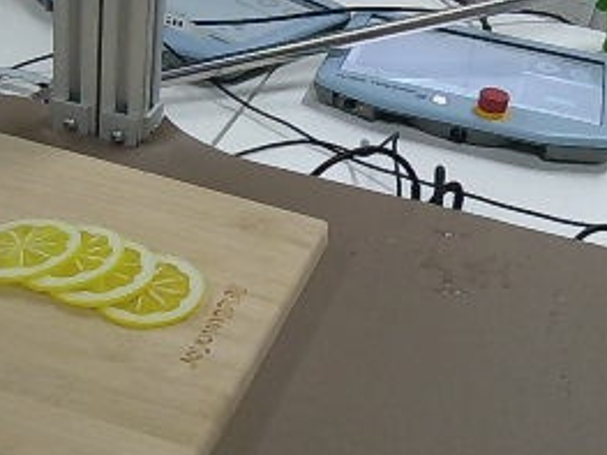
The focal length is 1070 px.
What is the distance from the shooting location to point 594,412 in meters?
0.54

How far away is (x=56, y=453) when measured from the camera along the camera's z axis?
1.503ft

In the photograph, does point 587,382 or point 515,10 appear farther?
point 515,10

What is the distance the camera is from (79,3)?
0.66 meters

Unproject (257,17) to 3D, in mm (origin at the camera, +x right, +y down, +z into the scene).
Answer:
(-48, -220, 1116)

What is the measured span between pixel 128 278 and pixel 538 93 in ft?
2.01

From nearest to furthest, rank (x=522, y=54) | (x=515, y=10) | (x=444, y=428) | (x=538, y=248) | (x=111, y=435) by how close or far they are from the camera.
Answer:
(x=111, y=435) < (x=444, y=428) < (x=538, y=248) < (x=522, y=54) < (x=515, y=10)

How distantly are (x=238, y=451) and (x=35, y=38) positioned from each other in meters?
0.70

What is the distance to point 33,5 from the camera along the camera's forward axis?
1.15 m

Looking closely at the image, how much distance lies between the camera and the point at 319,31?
111.6 cm

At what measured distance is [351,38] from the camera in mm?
1060

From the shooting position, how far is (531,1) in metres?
1.15

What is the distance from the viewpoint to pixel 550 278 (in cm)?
64.0

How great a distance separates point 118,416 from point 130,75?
0.871 ft

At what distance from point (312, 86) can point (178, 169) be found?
16.02 inches

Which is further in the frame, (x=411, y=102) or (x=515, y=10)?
(x=515, y=10)

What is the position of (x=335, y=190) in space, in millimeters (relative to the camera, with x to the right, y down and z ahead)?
(21, -24, 694)

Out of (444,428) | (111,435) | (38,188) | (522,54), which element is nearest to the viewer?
(111,435)

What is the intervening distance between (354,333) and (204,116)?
0.45 m

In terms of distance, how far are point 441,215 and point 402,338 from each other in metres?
0.13

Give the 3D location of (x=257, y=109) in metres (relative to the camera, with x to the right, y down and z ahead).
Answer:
(-0.043, -0.111, 1.003)

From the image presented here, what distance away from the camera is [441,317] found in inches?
23.40

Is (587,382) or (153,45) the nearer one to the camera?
(587,382)
